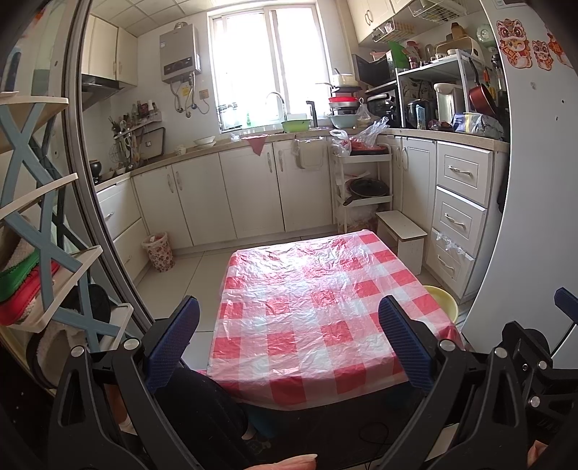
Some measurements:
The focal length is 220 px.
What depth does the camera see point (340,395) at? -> 1.0 feet
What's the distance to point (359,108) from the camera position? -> 4.7 feet
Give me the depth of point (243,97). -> 5.7 feet
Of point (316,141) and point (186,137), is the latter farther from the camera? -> yes
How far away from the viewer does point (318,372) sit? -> 1.1 feet
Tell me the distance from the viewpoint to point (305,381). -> 1.0 feet
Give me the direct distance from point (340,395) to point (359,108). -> 5.7 feet
